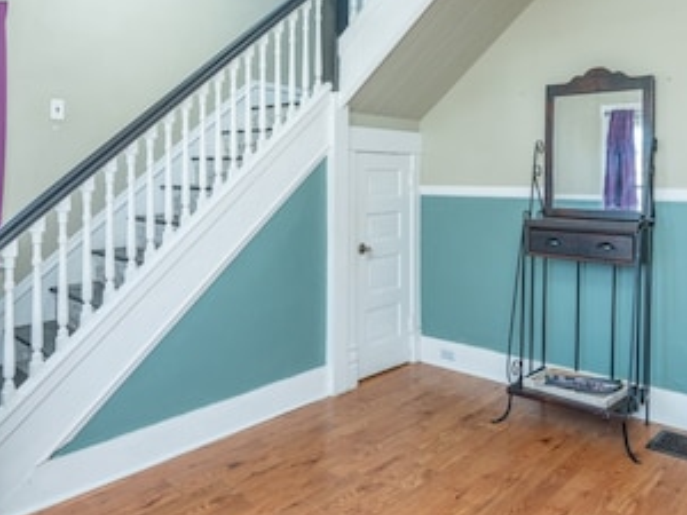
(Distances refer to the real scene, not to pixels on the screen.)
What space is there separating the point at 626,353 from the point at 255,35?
9.21 ft

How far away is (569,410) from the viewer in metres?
3.66

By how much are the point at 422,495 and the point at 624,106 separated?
2396 mm

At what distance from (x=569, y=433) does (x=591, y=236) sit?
1.06 meters

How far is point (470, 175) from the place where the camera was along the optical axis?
423 cm

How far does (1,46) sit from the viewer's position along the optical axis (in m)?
3.05

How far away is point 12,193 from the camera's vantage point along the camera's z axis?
10.7ft

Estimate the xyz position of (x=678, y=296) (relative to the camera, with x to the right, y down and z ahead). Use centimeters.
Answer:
(185, 19, 342)

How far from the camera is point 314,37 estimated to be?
3.76m

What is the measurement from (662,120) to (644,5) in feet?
2.20

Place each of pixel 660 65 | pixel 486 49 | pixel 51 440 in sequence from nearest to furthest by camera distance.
pixel 51 440
pixel 660 65
pixel 486 49

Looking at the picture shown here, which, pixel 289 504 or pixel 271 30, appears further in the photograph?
pixel 271 30

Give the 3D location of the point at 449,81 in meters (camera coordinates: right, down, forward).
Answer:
(0.75, -1.26, 4.18)

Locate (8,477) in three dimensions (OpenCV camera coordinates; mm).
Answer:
(-1343, 858, 2583)

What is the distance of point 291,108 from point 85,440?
2000 mm

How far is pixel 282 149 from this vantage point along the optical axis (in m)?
3.44

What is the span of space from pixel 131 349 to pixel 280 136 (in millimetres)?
1368

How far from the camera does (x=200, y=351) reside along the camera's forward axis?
3.18 metres

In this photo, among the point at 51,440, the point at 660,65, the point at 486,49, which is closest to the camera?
the point at 51,440

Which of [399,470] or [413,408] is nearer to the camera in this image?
[399,470]

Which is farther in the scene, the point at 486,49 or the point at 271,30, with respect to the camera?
the point at 486,49

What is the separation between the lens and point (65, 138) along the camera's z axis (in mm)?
3455

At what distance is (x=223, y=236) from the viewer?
3.20 meters
